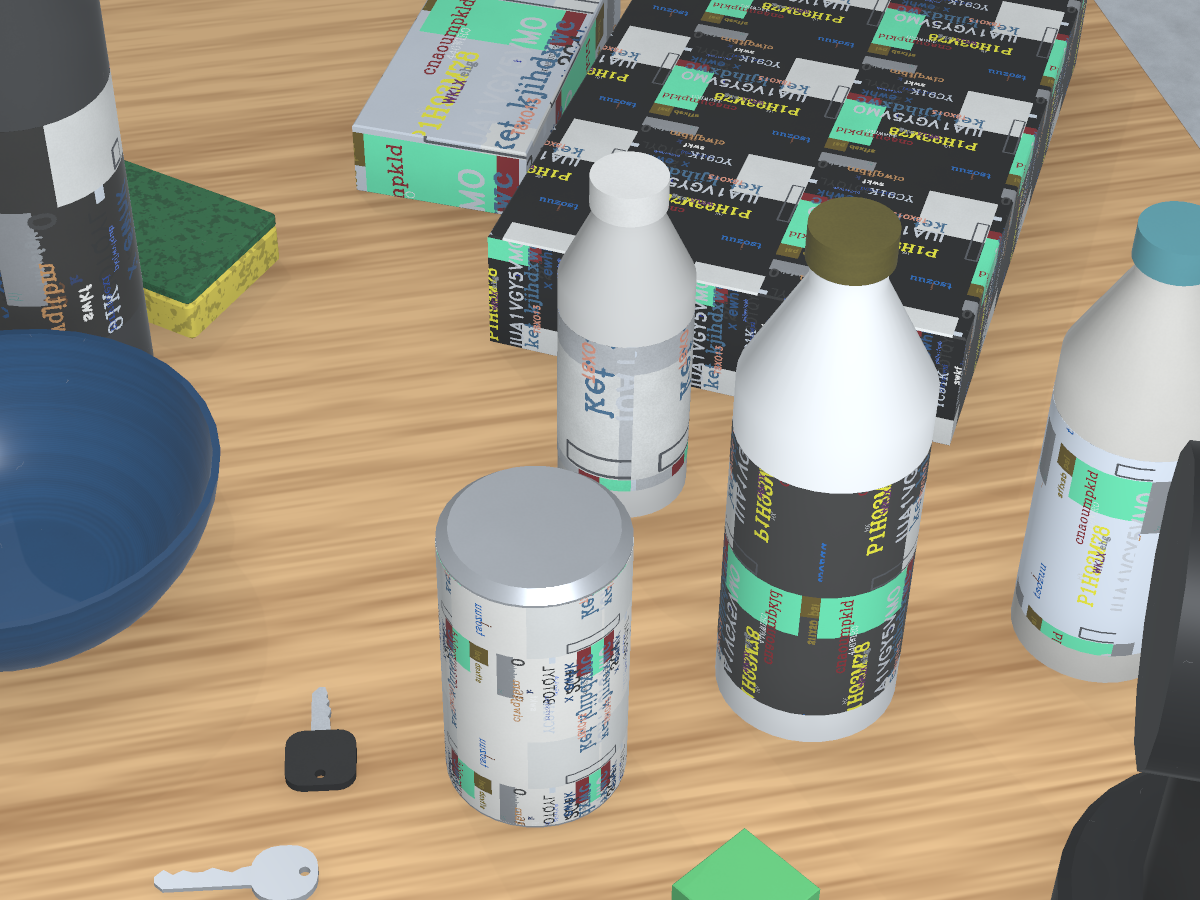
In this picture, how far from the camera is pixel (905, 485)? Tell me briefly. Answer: 78.5 centimetres.
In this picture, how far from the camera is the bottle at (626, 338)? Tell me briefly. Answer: 88.4 centimetres.
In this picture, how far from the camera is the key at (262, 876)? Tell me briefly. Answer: 81.0 centimetres.
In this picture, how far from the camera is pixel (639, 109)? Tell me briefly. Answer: 105.9 centimetres.
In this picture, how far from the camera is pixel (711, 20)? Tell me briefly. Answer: 111.5 centimetres.
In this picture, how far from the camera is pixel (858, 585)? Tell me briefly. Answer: 80.8 centimetres.
